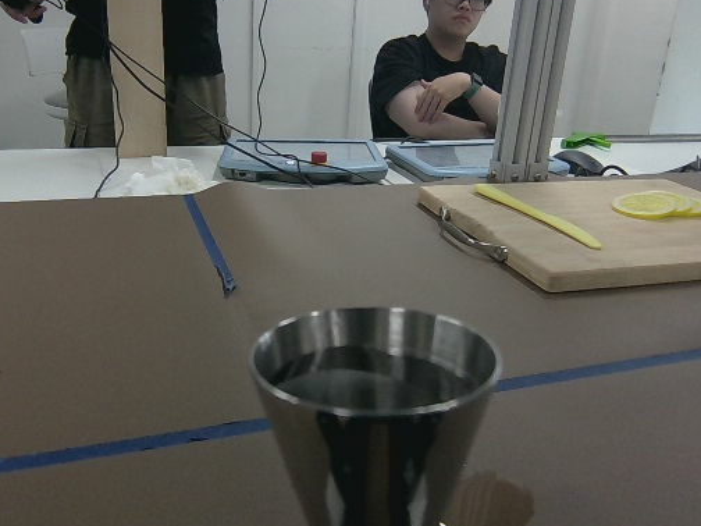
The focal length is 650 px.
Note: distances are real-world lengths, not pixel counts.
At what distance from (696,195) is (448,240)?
331 mm

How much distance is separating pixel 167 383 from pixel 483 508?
0.18 metres

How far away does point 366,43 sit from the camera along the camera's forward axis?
8.651ft

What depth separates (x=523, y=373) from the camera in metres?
0.39

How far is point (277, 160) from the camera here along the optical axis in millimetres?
1132

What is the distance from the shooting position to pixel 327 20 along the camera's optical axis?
8.357ft

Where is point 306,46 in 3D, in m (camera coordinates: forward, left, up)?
(2.556, 0.175, 0.866)

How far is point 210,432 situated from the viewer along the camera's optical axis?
0.32 meters

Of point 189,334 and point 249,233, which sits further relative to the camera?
point 249,233

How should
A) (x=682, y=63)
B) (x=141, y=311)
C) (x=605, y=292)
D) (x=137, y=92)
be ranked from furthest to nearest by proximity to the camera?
(x=682, y=63)
(x=137, y=92)
(x=605, y=292)
(x=141, y=311)

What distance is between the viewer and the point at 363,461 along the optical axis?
160 millimetres

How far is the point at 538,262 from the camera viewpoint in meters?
0.51

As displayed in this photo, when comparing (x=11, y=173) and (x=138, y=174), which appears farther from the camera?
(x=11, y=173)

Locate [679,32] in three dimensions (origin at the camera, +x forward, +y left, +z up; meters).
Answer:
(2.335, -1.178, 0.826)

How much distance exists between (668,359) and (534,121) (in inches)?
15.85

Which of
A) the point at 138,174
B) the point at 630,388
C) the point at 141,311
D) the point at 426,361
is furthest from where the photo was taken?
the point at 138,174

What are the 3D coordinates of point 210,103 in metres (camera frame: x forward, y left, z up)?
(1.584, 0.348, 0.396)

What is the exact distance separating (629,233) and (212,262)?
1.209 ft

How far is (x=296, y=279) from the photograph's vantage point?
492mm

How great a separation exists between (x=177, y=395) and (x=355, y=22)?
8.111ft

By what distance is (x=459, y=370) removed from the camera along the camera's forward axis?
0.20 metres

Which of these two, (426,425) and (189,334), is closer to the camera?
(426,425)
